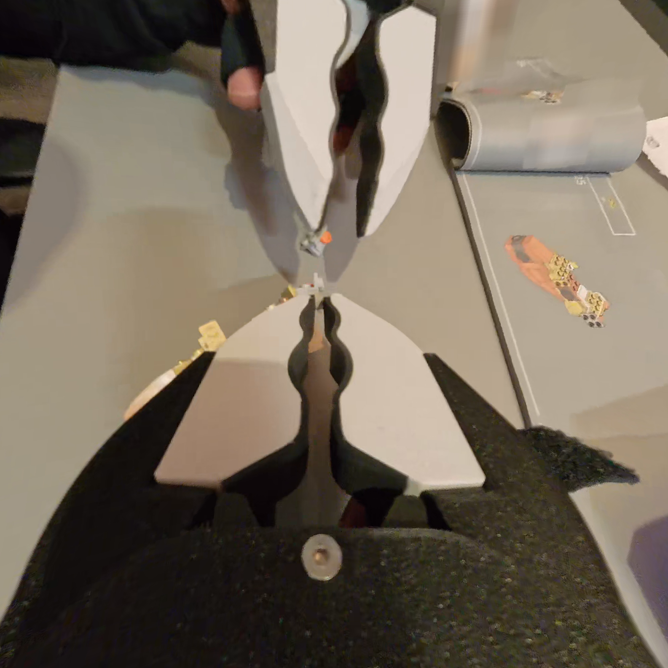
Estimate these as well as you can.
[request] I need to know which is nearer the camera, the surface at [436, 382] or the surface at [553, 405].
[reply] the surface at [436, 382]
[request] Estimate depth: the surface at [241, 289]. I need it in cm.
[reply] 19.2cm
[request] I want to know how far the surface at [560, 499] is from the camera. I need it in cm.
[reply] 6.4cm
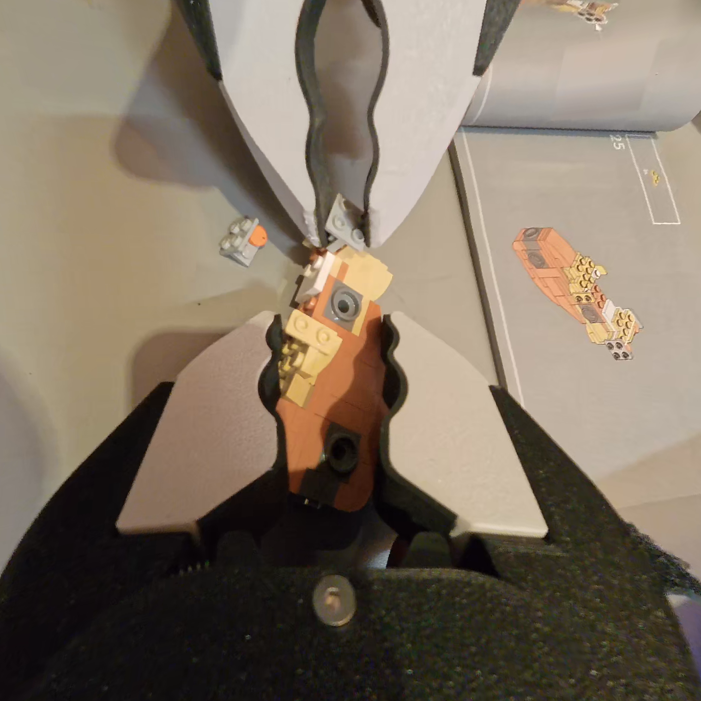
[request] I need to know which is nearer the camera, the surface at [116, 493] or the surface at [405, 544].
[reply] the surface at [116, 493]
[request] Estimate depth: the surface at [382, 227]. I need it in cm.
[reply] 12.1cm
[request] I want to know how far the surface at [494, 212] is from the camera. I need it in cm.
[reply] 18.1cm
